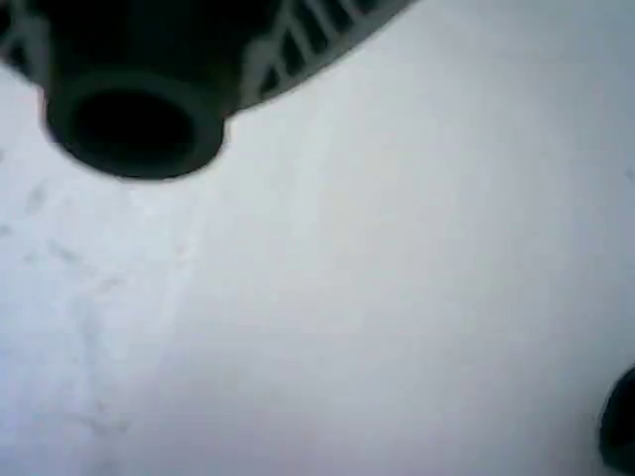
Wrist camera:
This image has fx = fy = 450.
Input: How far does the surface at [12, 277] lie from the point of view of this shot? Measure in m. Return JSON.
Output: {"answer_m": 0.217}
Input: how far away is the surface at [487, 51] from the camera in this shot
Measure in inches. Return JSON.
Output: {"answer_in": 6.8}
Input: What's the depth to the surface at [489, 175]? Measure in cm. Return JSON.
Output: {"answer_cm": 19.2}
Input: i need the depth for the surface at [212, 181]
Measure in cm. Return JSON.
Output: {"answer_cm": 19.6}
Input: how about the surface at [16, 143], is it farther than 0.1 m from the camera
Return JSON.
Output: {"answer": true}
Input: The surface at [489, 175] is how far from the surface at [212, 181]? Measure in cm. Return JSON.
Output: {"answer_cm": 12.0}
